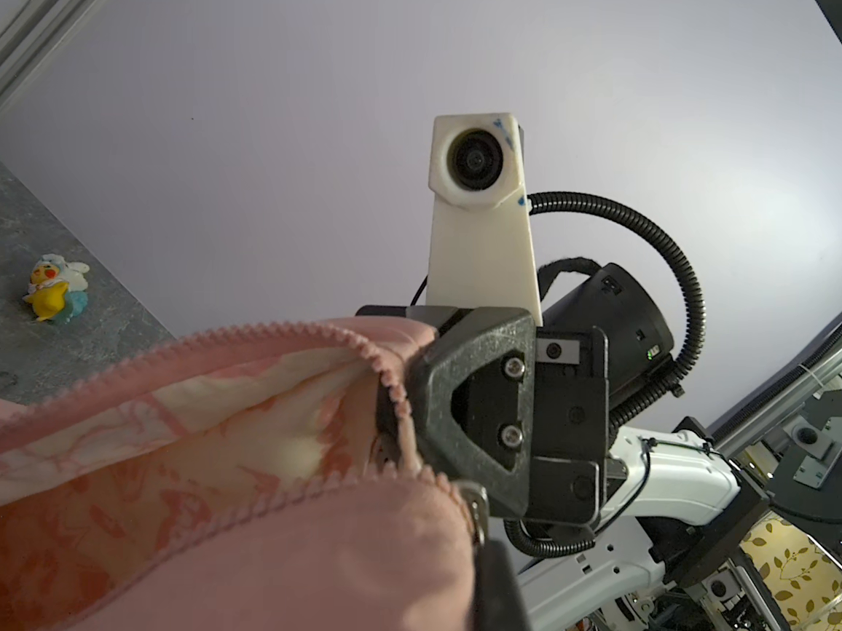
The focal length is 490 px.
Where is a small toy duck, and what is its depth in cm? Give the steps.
Location: (58, 287)
Edge pixels: (50, 319), (66, 261)
Apparent span = √((66 - 50)² + (319 - 261)²) = 60 px
True span ≈ 5.7 cm
Depth = focal length · true span / apparent span = 490 · 5.7 / 60 = 46.5 cm
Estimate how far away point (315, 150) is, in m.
0.659
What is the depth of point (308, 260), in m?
0.686
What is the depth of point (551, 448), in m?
0.176
